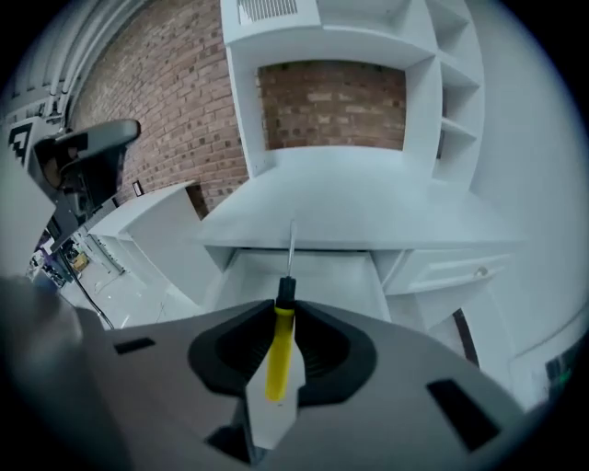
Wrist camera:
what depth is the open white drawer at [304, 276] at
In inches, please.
13.2 inches
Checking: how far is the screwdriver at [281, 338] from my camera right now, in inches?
4.0 inches
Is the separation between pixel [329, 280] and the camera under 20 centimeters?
No
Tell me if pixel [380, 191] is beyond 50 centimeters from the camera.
No
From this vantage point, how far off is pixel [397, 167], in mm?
507 millimeters
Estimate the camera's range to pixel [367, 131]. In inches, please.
22.0 inches
